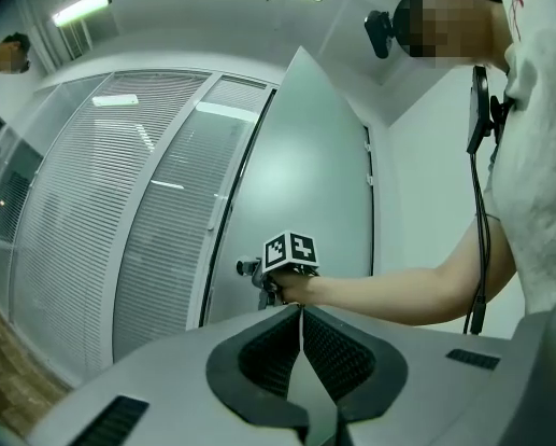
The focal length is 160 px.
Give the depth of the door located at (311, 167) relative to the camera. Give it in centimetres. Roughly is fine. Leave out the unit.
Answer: 92
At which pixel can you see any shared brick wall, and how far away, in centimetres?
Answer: Shared brick wall not found.
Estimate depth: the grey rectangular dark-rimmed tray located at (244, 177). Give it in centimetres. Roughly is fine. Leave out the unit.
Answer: No grey rectangular dark-rimmed tray in this image.
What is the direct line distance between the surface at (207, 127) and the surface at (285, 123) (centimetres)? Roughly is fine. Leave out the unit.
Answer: 49
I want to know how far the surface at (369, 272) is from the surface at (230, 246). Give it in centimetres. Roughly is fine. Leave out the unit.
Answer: 76
